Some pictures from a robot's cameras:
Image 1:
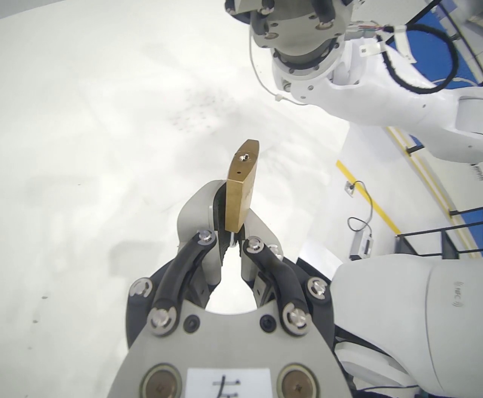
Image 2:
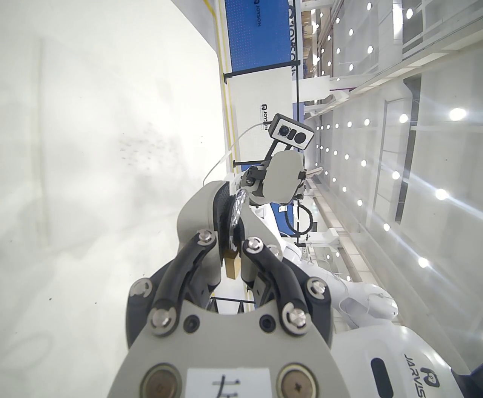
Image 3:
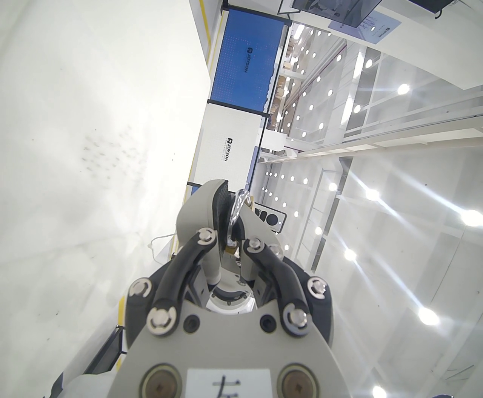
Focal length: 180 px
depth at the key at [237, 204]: 12 cm.
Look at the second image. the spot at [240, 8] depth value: 226 cm.
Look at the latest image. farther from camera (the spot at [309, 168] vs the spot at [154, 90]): The spot at [309, 168].
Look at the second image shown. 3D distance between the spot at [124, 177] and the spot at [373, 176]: 593 cm.
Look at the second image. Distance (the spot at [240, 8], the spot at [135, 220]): 327 cm.
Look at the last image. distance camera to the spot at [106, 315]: 31 cm.
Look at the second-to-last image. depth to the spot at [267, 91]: 258 cm.
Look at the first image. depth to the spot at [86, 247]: 19 cm.
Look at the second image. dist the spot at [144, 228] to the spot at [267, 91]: 287 cm.
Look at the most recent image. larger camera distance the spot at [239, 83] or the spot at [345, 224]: The spot at [345, 224].
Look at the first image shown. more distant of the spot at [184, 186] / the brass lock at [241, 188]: The spot at [184, 186].
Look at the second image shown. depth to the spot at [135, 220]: 27 cm.
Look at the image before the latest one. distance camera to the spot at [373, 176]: 471 cm.
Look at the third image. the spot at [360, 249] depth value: 388 cm.
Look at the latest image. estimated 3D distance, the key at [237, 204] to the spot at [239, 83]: 309 cm.
